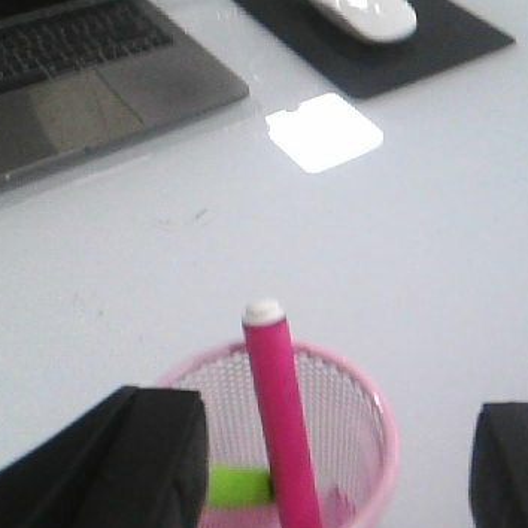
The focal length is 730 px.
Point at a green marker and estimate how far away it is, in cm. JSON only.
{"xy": [236, 486], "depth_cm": 25.2}
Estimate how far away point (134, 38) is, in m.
0.565
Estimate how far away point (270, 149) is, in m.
0.493
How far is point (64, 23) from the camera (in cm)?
57.8
